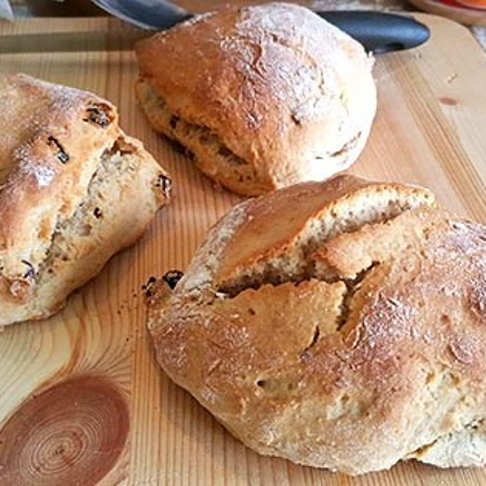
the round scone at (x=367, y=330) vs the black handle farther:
black handle
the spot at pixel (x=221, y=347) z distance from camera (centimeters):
31.8
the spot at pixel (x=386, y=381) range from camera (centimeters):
30.5
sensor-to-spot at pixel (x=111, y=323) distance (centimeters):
36.1
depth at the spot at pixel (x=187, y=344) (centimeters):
32.5
